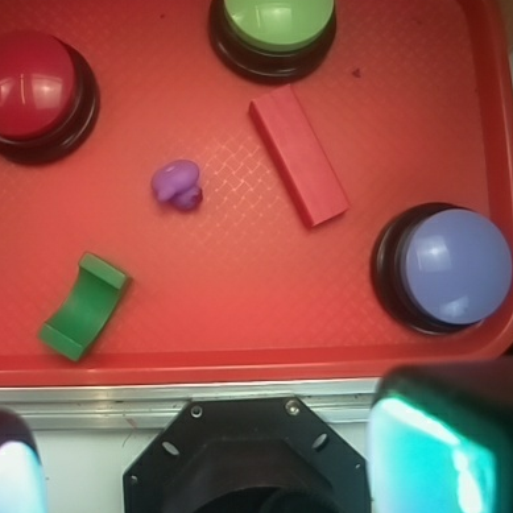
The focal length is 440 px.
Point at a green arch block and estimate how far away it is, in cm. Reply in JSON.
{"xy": [85, 305], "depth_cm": 26.8}
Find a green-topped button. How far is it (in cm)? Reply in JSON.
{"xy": [276, 13], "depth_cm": 26.4}
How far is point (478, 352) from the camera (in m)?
0.288
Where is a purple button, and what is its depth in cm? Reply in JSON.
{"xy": [451, 269], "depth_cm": 26.0}
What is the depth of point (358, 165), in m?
0.296
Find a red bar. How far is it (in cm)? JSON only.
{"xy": [296, 156], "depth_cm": 28.1}
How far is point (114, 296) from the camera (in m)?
0.268
